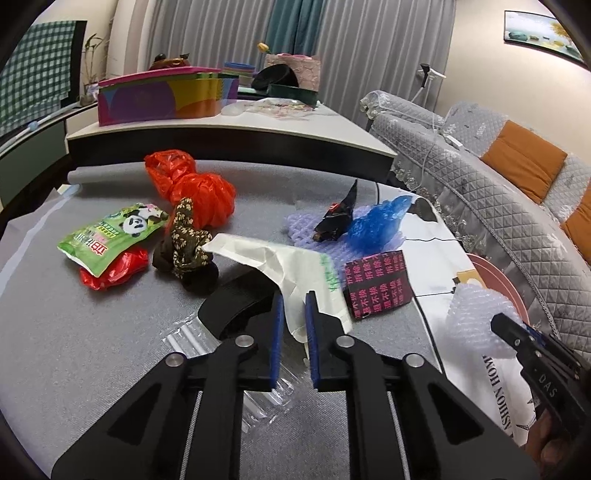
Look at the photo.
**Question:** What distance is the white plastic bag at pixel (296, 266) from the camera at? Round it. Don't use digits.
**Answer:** Fifteen centimetres

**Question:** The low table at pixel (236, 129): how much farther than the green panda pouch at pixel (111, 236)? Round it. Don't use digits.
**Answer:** Ten centimetres

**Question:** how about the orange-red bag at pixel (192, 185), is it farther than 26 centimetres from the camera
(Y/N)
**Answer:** N

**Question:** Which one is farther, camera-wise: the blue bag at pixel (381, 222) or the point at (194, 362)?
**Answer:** The blue bag at pixel (381, 222)

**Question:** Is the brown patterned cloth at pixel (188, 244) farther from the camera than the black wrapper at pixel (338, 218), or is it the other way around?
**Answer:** The black wrapper

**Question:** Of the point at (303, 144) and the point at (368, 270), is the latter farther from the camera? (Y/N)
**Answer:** N

